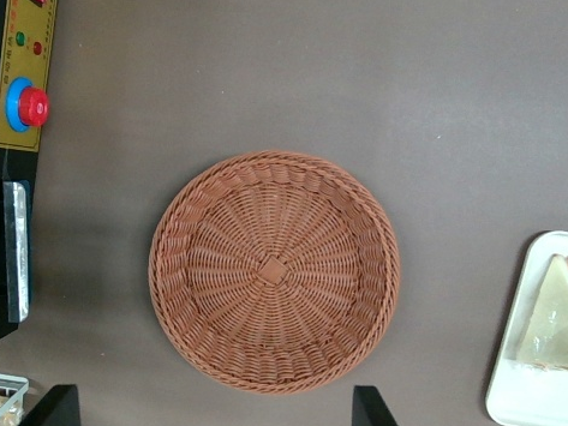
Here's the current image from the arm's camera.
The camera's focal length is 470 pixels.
[request] Say the depth of the spot at pixel x=119, y=231.
[reply] About 0.583 m from the camera.
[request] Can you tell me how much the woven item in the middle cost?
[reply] I can't tell its price from a photo.
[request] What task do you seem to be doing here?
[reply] Possibly moving food between containers
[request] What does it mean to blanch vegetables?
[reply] Boil briefly, then chill in ice water
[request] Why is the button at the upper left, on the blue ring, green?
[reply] It isn't green; it's red.
